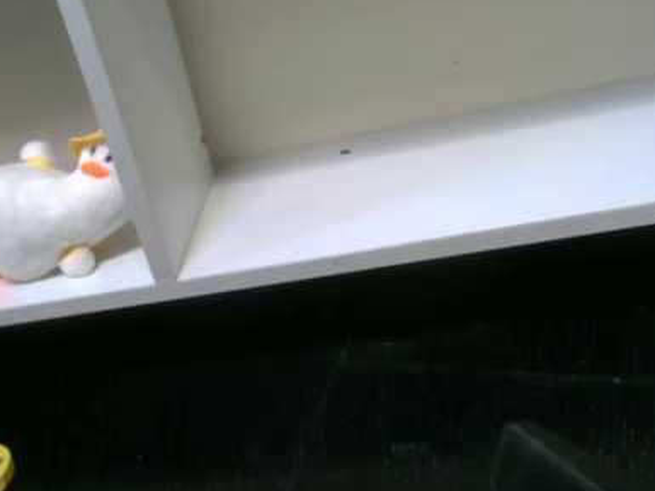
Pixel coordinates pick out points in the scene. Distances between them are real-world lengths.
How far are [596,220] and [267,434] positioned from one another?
8.25 inches

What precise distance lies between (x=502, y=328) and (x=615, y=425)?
0.288 feet

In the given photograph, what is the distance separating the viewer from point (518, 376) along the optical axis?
0.335 meters

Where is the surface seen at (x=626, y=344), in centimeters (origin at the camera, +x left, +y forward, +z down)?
(-16.9, 34.7, 5.7)

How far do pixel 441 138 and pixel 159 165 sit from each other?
0.227 m

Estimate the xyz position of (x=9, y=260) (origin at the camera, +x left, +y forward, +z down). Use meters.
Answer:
(0.202, 0.328, 0.010)

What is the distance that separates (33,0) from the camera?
0.388 meters

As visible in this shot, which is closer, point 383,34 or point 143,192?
point 143,192

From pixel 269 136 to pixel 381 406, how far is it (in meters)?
0.258

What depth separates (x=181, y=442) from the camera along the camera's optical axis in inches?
12.56

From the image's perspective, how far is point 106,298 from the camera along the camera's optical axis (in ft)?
1.044

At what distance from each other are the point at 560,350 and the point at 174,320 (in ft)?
0.878

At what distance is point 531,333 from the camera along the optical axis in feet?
1.192

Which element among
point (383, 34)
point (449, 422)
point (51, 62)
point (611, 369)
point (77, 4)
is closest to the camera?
point (77, 4)

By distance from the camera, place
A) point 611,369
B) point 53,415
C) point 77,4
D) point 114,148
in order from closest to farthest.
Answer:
point 77,4 < point 114,148 < point 611,369 < point 53,415

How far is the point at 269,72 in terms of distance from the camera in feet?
1.500

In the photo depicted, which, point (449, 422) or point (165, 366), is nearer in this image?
point (449, 422)

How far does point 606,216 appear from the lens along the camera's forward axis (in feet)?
1.014

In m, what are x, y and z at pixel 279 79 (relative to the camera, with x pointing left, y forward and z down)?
(0.040, 0.460, -0.138)

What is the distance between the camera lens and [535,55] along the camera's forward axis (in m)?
0.471

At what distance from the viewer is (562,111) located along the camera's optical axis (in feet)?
1.482

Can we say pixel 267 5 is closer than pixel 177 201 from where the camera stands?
No

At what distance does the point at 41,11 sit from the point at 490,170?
34.3 centimetres
